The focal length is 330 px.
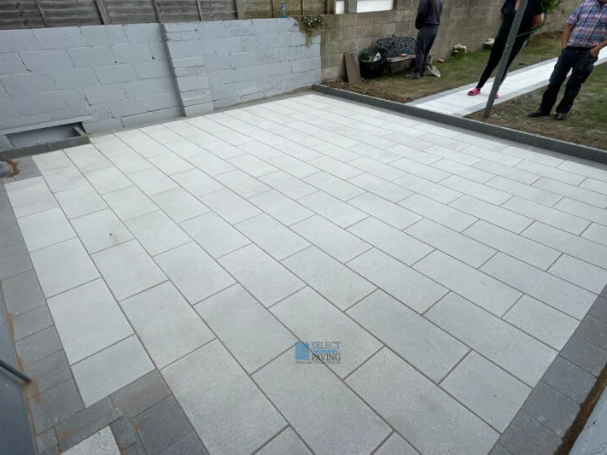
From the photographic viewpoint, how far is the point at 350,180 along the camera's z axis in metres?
3.65

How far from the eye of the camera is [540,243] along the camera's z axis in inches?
103

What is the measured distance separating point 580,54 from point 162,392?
6090mm

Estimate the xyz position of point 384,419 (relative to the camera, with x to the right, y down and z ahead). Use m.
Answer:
(0.39, 0.92, 1.59)

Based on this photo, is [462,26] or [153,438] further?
[462,26]

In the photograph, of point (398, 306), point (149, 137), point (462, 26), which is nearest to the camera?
point (398, 306)

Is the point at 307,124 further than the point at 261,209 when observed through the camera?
Yes

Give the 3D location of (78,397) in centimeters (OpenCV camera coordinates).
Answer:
(-115, 87, 176)

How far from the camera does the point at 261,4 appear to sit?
5.94m

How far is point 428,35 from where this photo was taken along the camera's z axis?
718 centimetres

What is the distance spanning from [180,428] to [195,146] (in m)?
3.81

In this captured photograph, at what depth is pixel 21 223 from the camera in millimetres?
3141

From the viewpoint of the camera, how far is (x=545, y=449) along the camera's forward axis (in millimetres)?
1447

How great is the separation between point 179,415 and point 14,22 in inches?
203

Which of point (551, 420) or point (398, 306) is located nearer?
point (551, 420)

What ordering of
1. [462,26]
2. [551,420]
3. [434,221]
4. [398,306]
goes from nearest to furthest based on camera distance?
[551,420] < [398,306] < [434,221] < [462,26]

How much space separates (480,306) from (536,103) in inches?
206

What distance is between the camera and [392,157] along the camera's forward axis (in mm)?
4157

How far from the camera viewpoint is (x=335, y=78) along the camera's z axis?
7559mm

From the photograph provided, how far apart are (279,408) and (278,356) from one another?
0.29 m

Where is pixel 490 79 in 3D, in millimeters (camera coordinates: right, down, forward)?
(4159, -3280, 7201)

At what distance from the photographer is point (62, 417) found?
1.67 m

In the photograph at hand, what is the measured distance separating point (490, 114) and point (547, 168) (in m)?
1.79
